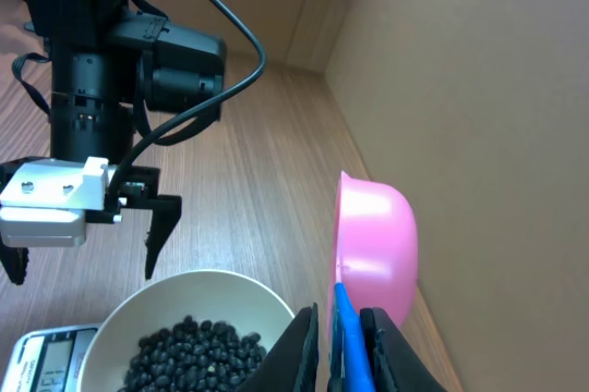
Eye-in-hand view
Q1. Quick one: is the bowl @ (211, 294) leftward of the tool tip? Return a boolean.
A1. true

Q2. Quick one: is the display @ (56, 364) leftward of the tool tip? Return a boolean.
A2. true

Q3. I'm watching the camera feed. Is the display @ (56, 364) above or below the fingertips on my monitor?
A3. below

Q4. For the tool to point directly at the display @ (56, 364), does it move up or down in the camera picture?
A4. down

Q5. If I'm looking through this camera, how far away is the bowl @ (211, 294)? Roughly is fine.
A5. around 344 millimetres

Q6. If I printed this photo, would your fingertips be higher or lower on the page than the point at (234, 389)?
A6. higher

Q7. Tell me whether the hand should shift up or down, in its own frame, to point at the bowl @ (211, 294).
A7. down

